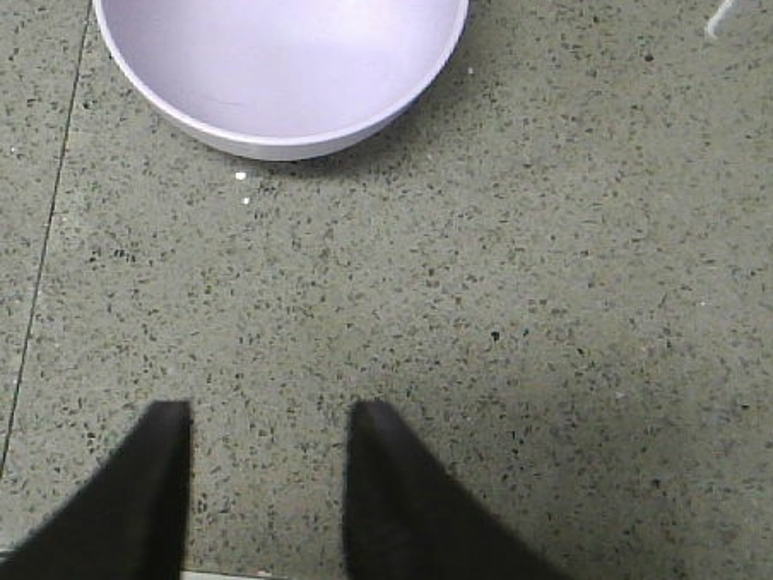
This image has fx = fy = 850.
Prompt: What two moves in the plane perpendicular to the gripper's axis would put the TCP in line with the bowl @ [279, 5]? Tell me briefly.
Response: The gripper should go 0.6 cm right and 4.0 cm up.

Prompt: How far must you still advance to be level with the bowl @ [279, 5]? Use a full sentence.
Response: The approach-axis offset between the TCP and the bowl @ [279, 5] is 26.3 cm.

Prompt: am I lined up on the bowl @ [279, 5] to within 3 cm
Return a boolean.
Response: false

